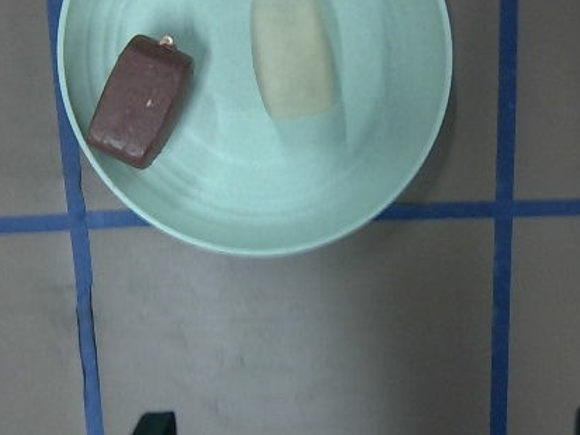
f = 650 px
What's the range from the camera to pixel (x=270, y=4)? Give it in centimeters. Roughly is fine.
I'd estimate 31cm.

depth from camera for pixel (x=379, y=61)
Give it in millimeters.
Maybe 345mm.

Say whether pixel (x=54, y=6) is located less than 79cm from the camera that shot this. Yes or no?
Yes

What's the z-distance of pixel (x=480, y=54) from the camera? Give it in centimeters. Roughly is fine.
About 34cm.

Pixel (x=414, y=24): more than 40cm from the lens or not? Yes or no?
No

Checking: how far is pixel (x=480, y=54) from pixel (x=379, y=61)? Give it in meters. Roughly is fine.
Just about 0.06m.

